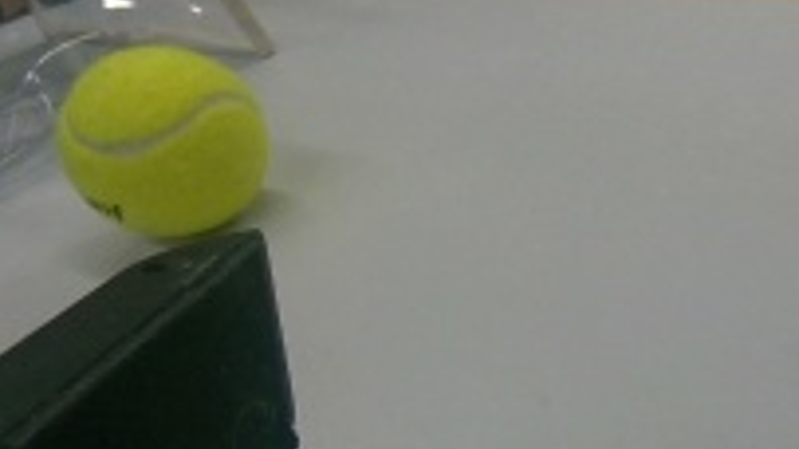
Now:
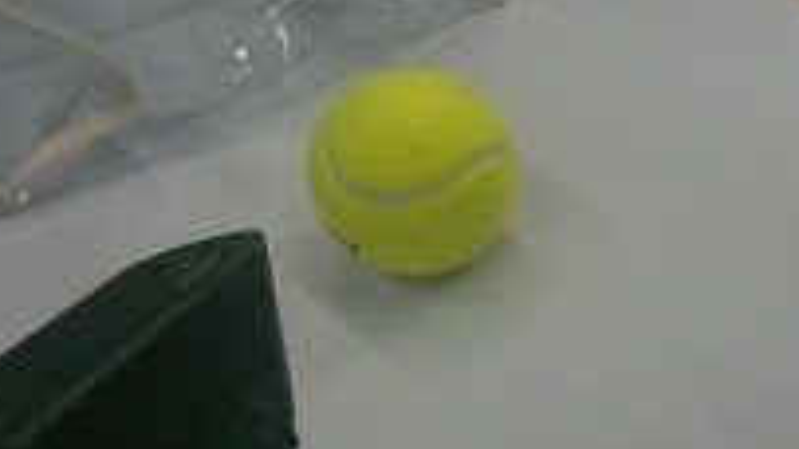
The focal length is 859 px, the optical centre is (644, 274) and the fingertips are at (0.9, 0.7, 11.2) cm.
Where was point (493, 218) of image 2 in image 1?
[244, 160]
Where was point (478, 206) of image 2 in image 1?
[221, 144]
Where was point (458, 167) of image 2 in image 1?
[193, 108]
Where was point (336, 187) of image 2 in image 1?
[83, 151]
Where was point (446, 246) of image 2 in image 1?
[201, 192]
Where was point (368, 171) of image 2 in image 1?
[105, 125]
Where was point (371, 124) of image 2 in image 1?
[101, 85]
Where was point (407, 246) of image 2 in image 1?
[160, 194]
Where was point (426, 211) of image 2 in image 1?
[168, 152]
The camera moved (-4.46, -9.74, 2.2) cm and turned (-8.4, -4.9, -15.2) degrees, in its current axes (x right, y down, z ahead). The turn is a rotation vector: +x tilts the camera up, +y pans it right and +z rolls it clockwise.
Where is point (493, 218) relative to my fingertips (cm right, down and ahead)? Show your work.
Match in image 1: (244, 160)
Lens distortion: small
Without the rotation = (244, 160) rotated by (8.4, 4.9, 15.2) degrees = (376, -57)
Parallax in y = -57 - 218 = -275 px
Pixels from centre = -57 - 274 = -331 px
Depth = (focal length · move down - pixels from centre · move ahead) / parallax = (859 · (-9.74) - (-331) · 2.2) / (-275) = (-8366.66 - (-728.2)) / (-275) = -7638.46 / (-275) = 27.8 cm
Right of the camera = (x - centre x) · depth / focal length = (493 - 644) · 27.8 / 859 = -4.9 cm
Down from the camera = (y - centre y) · depth / focal length = (218 - 274) · 27.8 / 859 = -1.8 cm
From the fingertips = (right, down, depth) - fingertips = (-4.9, -1.8, 27.8) - (0.9, 0.7, 11.2) = (-5.8, -2.5, 16.6) cm
Would closing now pinch that exact spot? no
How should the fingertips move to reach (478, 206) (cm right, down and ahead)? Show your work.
Match in image 1: (221, 144)
Lens distortion: small
Without the rotation = (221, 144) rotated by (8.4, 4.9, 15.2) degrees = (358, -79)
Parallax in y = -79 - 206 = -285 px
Pixels from centre = -79 - 274 = -353 px
Depth = (focal length · move down - pixels from centre · move ahead) / parallax = (859 · (-9.74) - (-353) · 2.2) / (-285) = (-8366.66 - (-776.6)) / (-285) = -7590.06 / (-285) = 26.6 cm
Right of the camera = (x - centre x) · depth / focal length = (478 - 644) · 26.6 / 859 = -5.1 cm
Down from the camera = (y - centre y) · depth / focal length = (206 - 274) · 26.6 / 859 = -2.1 cm
From the fingertips = (right, down, depth) - fingertips = (-5.1, -2.1, 26.6) - (0.9, 0.7, 11.2) = (-6.0, -2.8, 15.4) cm
Would closing now pinch that exact spot? no
